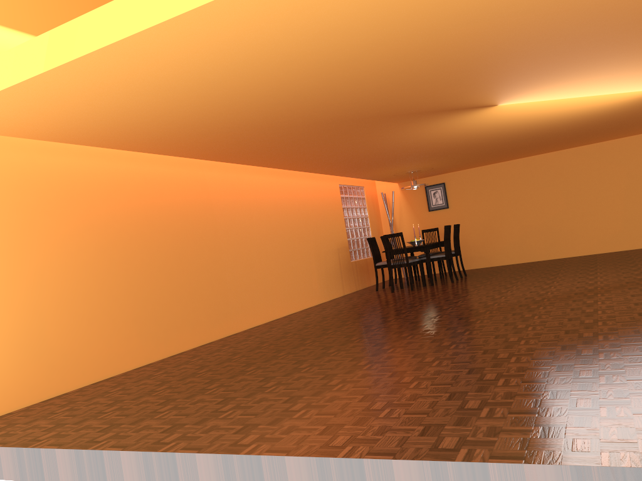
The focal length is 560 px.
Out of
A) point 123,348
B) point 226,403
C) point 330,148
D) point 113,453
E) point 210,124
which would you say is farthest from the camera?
point 330,148

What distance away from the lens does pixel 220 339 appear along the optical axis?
559cm

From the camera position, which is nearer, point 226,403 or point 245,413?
point 245,413

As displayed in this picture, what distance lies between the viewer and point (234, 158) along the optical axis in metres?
5.25

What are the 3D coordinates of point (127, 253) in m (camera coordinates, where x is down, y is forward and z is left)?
(0.11, 4.68, 1.63)

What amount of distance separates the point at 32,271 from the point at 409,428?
298cm

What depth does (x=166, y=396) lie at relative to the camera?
11.0 feet

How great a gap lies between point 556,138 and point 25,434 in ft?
22.7

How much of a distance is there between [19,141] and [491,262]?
754 cm

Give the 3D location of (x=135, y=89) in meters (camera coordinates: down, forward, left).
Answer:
(-0.79, 2.92, 0.98)

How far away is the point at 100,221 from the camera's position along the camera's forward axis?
448 centimetres

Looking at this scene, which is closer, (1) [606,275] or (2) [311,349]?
(2) [311,349]

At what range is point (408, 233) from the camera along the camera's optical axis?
1007 cm

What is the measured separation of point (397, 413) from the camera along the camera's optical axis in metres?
2.35

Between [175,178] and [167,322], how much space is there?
138 cm

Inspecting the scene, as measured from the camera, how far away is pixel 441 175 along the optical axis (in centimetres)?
975

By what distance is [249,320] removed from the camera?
6097 mm

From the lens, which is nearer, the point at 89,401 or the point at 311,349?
the point at 89,401

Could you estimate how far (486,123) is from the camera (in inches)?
215

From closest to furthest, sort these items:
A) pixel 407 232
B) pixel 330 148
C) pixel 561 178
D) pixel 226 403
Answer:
pixel 226 403 → pixel 330 148 → pixel 561 178 → pixel 407 232

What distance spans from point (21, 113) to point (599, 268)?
617 centimetres

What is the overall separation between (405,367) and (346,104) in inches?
73.9

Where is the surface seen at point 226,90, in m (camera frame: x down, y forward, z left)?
(-0.86, 3.17, 0.54)
